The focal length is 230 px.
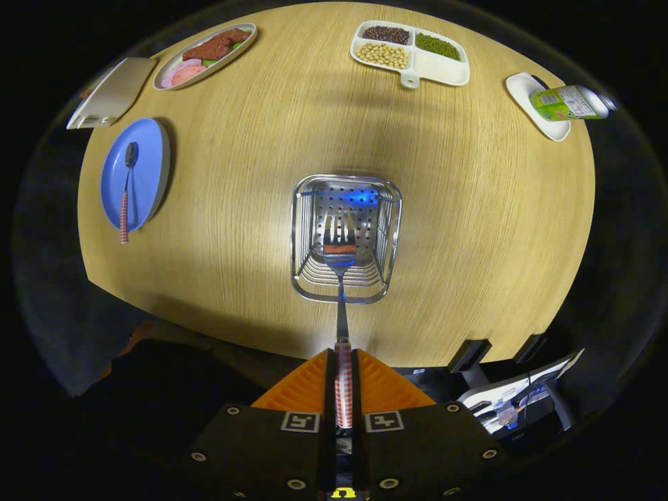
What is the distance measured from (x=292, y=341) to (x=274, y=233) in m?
0.188

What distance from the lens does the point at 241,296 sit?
296mm

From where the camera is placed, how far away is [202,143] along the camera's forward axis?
0.232m

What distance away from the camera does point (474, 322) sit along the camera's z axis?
28.5 centimetres

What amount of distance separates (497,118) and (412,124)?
0.128 meters

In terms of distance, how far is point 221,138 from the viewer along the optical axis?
230 millimetres

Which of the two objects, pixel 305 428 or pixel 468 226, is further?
pixel 468 226

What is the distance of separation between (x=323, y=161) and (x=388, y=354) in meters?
0.321

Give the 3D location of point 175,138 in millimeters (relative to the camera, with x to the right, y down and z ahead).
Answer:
(-232, -188, 230)

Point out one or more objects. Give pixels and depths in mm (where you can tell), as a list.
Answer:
- wooden table (483, 209): 231 mm
- wire cutlery holder (309, 209)
- small white dish (525, 90)
- beige board (111, 92)
- green can (568, 102)
- blue plate (147, 173)

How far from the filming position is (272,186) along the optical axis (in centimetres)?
24.7

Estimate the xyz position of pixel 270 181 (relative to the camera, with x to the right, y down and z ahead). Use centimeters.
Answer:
(-7.4, -9.1, 24.5)

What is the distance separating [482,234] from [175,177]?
0.420 metres

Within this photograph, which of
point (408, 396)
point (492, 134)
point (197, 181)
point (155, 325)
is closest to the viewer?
point (408, 396)

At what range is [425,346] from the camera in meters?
0.304

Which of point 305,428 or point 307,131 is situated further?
point 307,131

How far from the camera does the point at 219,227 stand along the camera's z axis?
0.266 metres

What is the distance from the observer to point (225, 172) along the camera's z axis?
0.244m
